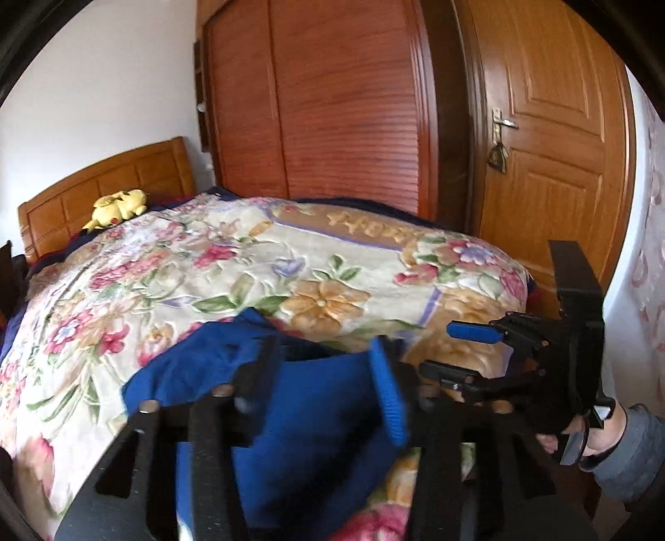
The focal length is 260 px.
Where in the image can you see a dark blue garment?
[291,416]

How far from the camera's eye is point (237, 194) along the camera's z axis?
147.2 cm

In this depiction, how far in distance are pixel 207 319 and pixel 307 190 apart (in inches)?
30.49

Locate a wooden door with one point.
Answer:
(553, 146)

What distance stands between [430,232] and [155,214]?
143.9 centimetres

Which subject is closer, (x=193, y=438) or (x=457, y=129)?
(x=193, y=438)

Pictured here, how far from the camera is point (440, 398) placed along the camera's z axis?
0.071 m

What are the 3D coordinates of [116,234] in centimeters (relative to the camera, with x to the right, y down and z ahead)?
(-117.2, -25.5, 107.8)

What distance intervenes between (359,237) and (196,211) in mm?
963

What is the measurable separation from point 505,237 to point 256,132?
134.1cm

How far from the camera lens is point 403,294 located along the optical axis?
1.470 ft

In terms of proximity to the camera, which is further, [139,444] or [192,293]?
[192,293]

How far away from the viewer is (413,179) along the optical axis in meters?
0.736

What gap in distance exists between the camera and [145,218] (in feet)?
3.933

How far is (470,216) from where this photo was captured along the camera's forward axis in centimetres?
110.1

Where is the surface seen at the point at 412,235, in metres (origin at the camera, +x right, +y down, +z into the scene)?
(0.219, -0.111, 0.617)

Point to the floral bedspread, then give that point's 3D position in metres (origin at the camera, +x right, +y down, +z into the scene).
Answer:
(249, 271), at (-0.176, -0.020, 0.585)

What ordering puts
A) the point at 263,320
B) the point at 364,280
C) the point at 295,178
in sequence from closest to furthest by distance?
the point at 263,320 → the point at 364,280 → the point at 295,178

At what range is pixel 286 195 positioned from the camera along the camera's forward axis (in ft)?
3.813

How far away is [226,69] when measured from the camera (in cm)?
102.5
